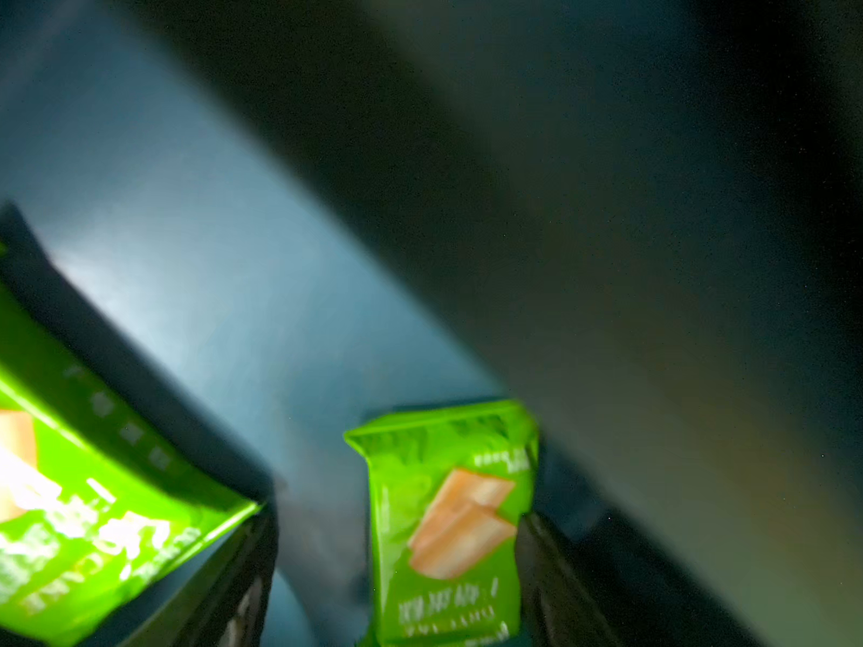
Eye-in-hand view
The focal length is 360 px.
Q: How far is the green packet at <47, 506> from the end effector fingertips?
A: 0.078 m.
